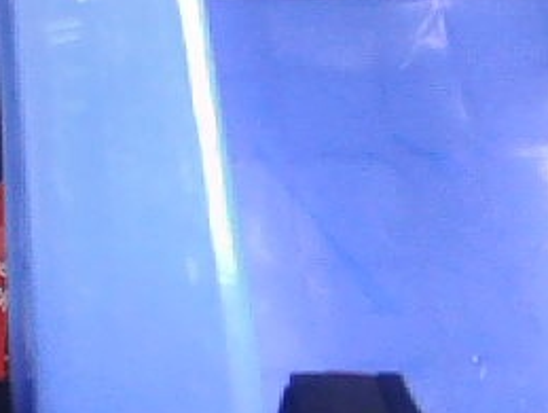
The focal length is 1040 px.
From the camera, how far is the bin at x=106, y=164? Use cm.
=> 9.5 cm
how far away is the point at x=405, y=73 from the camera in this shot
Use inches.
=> 12.8 in
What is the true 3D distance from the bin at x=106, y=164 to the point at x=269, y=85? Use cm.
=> 22.1 cm
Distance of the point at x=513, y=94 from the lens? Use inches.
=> 13.1 in
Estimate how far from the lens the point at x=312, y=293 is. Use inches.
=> 11.6 in
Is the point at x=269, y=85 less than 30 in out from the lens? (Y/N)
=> Y
